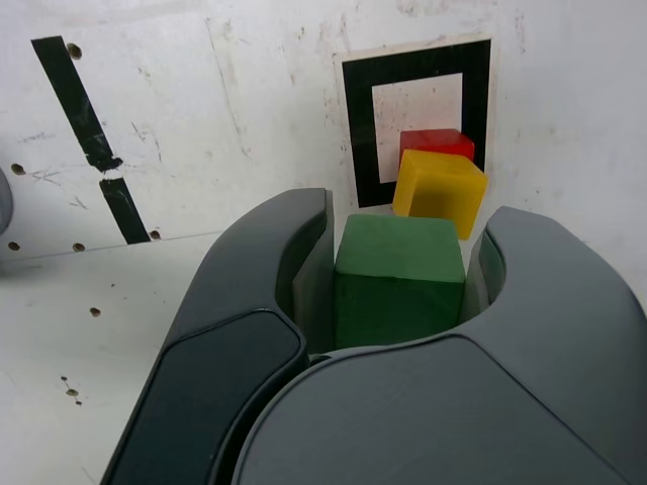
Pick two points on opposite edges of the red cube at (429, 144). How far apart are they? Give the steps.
Physical span ≈ 4.7 cm
Opposite edges: (399, 144), (474, 145)
Span in pixels = sqrt((474 - 399)^2 + (145 - 144)^2) = 75 px
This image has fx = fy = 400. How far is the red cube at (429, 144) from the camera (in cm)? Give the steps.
Distance = focal length * physical span / span in pixels = 400 * 4.7 / 75 = 25.1 cm
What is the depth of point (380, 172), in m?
0.295
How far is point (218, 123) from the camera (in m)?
0.273
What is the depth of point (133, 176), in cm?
29.0
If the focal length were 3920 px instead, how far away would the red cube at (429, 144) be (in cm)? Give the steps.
Distance = focal length * physical span / span in pixels = 3920 * 4.7 / 75 = 245.7 cm
